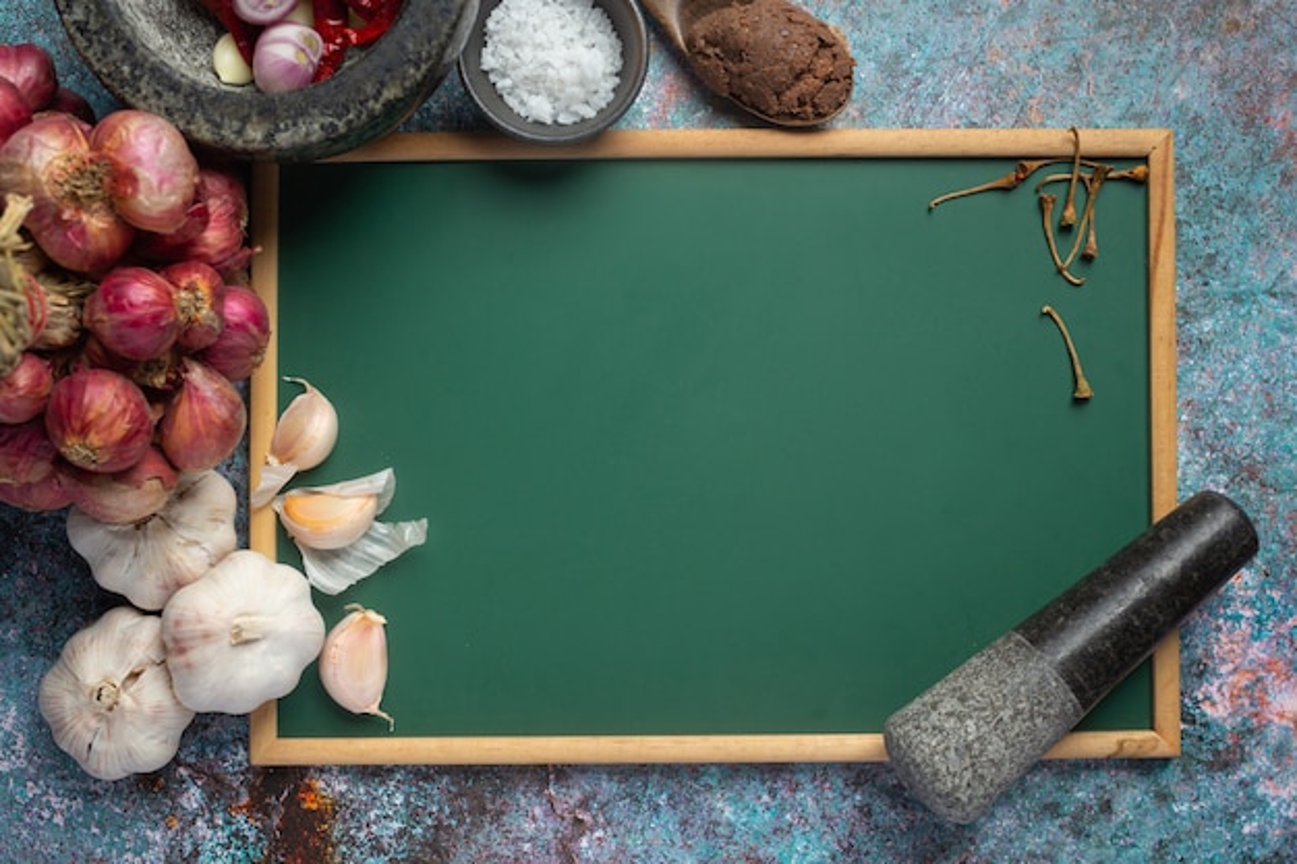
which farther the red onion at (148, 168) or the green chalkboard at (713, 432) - The green chalkboard.
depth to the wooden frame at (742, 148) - 60 cm.
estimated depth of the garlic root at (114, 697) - 58 cm.
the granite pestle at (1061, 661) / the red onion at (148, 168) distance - 32 cm.
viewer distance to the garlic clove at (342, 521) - 59 cm.
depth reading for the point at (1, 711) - 62 cm.
